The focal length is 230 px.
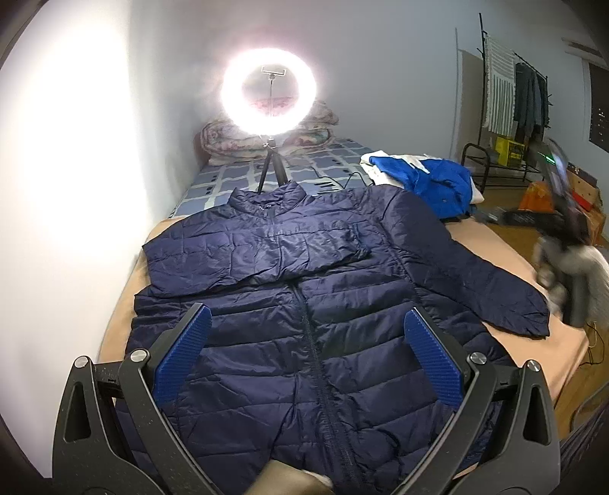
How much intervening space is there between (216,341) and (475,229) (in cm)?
72.2

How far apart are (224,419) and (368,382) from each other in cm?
18.6

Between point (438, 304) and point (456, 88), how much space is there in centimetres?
229.9

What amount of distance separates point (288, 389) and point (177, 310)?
0.239 m

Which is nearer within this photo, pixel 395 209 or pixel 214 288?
pixel 214 288

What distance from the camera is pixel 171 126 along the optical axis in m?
0.766

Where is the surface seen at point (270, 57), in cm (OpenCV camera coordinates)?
(-10.1, -55.4, 52.9)

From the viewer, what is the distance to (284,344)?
0.309 m

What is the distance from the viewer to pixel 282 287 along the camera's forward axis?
411 millimetres

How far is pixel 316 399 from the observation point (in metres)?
0.235

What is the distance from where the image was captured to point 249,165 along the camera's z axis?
1.101 metres

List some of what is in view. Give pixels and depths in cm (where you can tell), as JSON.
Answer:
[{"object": "bed", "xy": [491, 244], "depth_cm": 50.0}, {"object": "navy puffer jacket", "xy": [305, 343], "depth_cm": 31.2}, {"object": "ring light", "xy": [269, 97]}]

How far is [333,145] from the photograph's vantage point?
1.371 meters

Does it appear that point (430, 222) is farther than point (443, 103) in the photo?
No

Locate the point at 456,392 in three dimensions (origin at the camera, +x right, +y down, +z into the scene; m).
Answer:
(0.053, 0.052, 0.055)

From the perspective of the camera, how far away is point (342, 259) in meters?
0.451

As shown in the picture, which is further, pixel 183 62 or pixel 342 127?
pixel 342 127

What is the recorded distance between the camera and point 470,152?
1.878 metres
